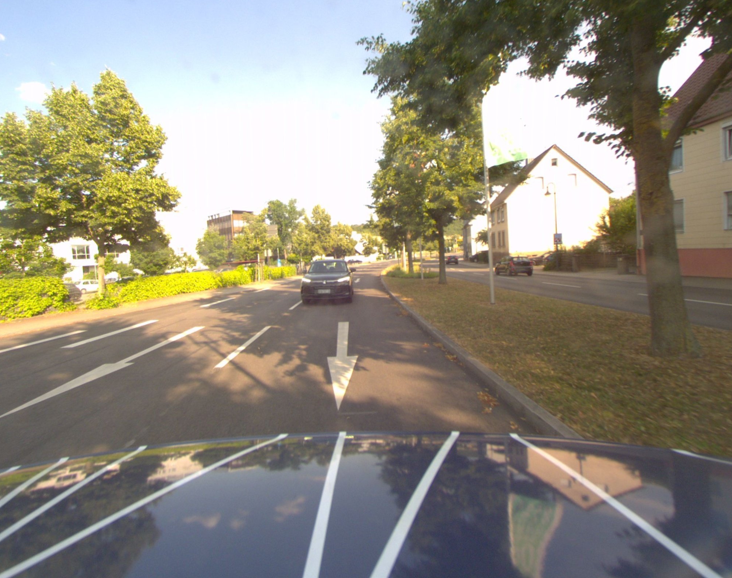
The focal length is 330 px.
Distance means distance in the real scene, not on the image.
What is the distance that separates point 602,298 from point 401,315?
7642 millimetres

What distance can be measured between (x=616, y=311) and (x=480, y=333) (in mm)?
5289

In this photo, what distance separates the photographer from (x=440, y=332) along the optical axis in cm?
703

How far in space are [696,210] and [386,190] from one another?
46.6 ft

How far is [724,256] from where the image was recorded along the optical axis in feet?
50.0

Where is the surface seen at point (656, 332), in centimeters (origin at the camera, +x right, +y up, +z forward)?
(351, -51, 437)

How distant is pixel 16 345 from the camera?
722cm

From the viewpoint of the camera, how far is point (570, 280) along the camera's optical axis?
19886mm

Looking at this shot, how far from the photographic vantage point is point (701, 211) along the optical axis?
15.9m

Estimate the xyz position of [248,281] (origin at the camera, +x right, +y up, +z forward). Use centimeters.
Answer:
(-862, 58, 2365)

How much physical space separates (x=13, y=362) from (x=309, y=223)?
4186 cm

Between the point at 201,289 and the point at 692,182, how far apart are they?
81.7 feet

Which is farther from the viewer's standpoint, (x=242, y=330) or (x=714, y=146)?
(x=714, y=146)

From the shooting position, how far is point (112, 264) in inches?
1472

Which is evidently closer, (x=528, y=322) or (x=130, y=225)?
(x=528, y=322)

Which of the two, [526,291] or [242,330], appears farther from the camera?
[526,291]

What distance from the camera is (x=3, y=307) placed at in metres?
9.44

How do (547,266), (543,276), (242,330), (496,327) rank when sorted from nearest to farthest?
(496,327)
(242,330)
(543,276)
(547,266)

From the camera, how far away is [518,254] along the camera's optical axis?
36.7 metres

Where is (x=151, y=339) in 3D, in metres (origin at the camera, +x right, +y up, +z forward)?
(-5.04, -1.17, 7.54)

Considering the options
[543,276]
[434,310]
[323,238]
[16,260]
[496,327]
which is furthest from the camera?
[323,238]

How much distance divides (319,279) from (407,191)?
4.83 meters

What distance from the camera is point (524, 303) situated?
10.4 metres
